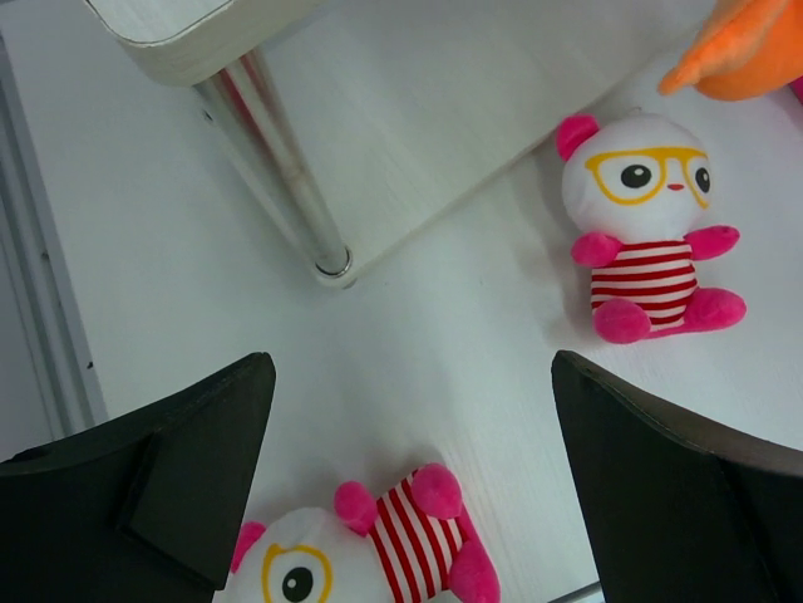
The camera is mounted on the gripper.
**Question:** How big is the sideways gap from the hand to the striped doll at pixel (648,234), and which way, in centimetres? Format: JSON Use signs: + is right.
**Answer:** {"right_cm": 18.6}

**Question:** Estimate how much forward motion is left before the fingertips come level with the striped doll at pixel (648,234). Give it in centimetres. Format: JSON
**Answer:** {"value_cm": 20.9}

